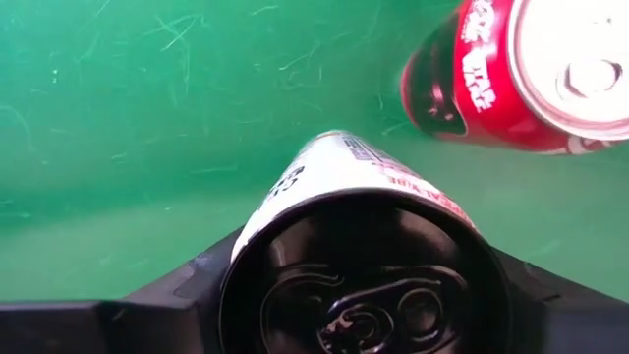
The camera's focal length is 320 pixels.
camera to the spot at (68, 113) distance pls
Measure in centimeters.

About 21.8 centimeters

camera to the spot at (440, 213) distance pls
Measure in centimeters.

About 6.7 centimeters

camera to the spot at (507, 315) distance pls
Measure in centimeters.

About 6.8 centimeters

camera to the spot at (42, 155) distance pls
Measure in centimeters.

About 22.4 centimeters

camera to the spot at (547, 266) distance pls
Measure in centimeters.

About 21.0 centimeters

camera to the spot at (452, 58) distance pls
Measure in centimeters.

About 10.8 centimeters

